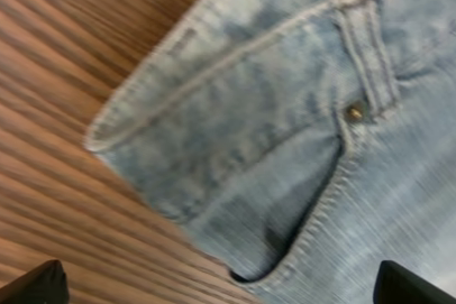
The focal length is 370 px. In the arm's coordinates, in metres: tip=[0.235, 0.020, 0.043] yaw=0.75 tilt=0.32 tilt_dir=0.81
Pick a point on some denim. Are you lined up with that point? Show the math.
Denim: pixel (427, 35)
Going straight down, the gripper lands at: (180, 183)
Gap right in the image ~ 0.105 m
Gap up in the image ~ 0.053 m
Image right, in the arm's axes = (cos(yaw), sin(yaw)) = (cos(0.75), sin(0.75)) = (0.732, 0.682)
Image up, in the arm's axes = (-sin(yaw), cos(yaw)) = (-0.682, 0.732)
Move = gap right * image right + gap up * image up = 0.105 * (0.732, 0.682) + 0.053 * (-0.682, 0.732) = (0.041, 0.110) m
Target = tip + move = (0.235, 0.020) + (0.041, 0.110) = (0.276, 0.130) m
Length of the move = sqrt(0.041**2 + 0.110**2) = 0.117 m
Lined up (within 0.02 m)? 0.117 >= 0.02, so no
